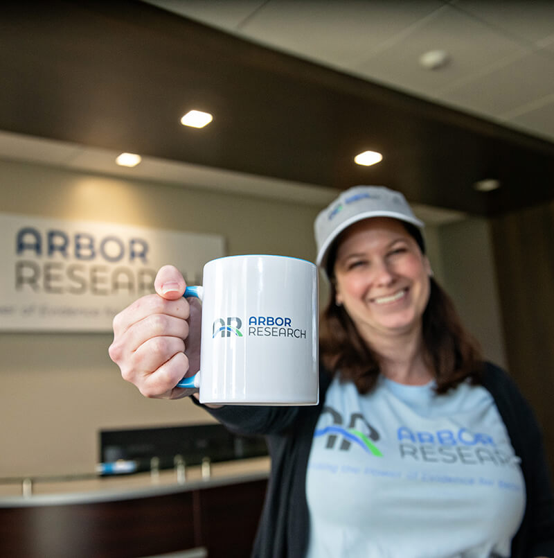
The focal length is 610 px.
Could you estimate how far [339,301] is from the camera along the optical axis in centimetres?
147

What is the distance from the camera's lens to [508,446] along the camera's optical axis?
50.1 inches

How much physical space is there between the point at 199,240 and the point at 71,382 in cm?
143

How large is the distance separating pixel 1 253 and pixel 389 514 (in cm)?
351

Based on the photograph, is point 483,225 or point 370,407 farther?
point 483,225

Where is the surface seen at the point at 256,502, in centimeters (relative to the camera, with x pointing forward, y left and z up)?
(265, 9, -98)

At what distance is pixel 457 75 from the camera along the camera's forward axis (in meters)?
2.91

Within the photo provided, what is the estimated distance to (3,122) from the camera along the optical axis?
8.63 ft

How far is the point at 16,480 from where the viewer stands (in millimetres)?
2305

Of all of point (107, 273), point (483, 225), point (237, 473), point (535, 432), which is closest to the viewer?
point (535, 432)

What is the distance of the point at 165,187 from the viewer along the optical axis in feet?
15.3

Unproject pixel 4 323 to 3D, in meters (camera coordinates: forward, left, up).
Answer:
(3.89, 1.75, -0.29)

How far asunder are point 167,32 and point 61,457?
289cm

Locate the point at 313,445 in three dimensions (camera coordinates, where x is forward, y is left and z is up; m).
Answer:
(1.21, -0.07, -0.33)

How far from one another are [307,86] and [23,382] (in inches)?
105

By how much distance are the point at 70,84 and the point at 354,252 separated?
5.13 feet

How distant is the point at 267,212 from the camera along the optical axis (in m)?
5.20

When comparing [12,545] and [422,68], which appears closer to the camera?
[12,545]

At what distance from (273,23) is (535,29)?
44.1 inches

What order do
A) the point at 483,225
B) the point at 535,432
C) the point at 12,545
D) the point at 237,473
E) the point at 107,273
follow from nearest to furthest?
1. the point at 535,432
2. the point at 12,545
3. the point at 237,473
4. the point at 107,273
5. the point at 483,225

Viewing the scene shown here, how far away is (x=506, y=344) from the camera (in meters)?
5.51

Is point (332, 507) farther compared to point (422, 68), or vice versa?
point (422, 68)

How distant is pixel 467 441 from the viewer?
4.01 feet
